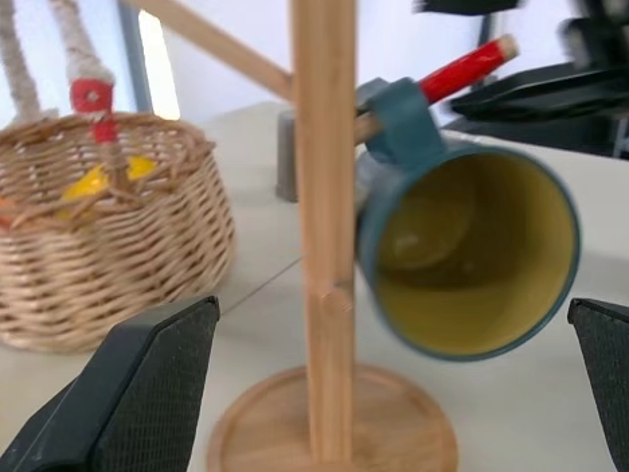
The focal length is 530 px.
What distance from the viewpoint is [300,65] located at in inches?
6.92

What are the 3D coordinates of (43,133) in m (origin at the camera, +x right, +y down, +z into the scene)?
(-0.215, -0.081, 0.443)

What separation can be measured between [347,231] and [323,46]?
0.216 feet

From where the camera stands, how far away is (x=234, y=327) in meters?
0.368

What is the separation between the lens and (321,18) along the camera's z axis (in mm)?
168

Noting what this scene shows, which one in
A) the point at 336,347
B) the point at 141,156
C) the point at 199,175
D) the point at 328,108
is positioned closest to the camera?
the point at 328,108

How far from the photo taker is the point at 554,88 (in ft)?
0.793

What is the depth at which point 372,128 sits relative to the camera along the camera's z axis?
7.41 inches

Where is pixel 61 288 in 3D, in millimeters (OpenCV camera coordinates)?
(-152, 32, 327)

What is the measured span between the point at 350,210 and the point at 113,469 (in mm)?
145

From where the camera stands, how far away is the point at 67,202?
0.308 m

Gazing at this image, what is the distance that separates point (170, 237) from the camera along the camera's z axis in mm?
355

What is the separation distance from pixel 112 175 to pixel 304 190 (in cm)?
16.6

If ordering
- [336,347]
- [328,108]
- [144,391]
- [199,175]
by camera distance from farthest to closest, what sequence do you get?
[199,175] → [336,347] → [328,108] → [144,391]

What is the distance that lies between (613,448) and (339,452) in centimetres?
19.2

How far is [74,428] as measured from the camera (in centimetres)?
6.1

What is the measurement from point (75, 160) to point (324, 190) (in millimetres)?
353

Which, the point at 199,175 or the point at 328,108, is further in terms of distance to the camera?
the point at 199,175

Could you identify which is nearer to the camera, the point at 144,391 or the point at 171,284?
the point at 144,391

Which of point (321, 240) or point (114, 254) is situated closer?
point (321, 240)

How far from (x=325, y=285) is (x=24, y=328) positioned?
238 millimetres

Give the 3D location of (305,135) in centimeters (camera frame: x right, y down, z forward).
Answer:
(-0.3, -3.4, 18.6)

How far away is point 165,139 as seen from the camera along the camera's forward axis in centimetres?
45.6
